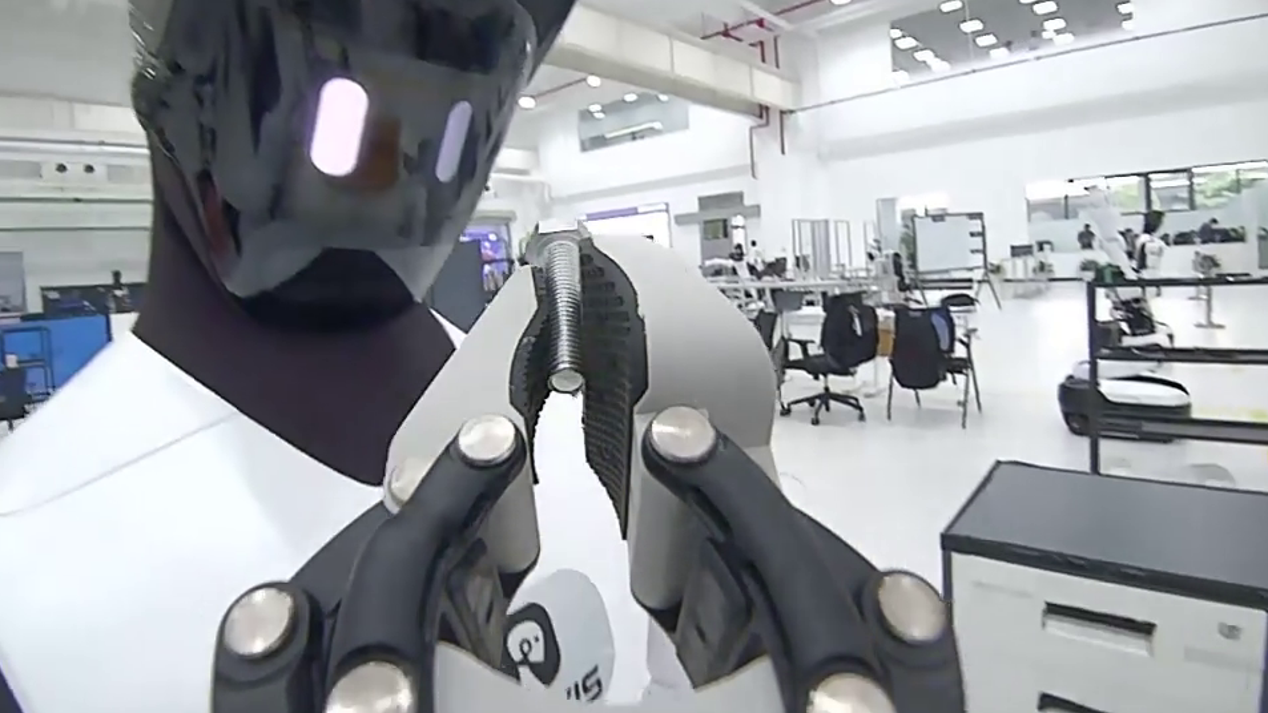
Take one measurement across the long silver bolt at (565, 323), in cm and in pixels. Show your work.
True span: about 3.0 cm
Endpoints: (560, 237), (569, 392)
Span in pixels = sqrt((569 - 560)^2 + (392 - 237)^2) = 155 px
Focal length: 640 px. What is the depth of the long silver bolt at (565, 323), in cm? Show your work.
Distance = focal length * true span / span in pixels = 640 * 3.0 / 155 = 12.4 cm
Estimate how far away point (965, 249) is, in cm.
610.4
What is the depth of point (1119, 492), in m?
0.951
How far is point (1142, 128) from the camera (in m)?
5.611
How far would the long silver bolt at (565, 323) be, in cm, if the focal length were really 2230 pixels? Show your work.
Distance = focal length * true span / span in pixels = 2230 * 3.0 / 155 = 43.2 cm
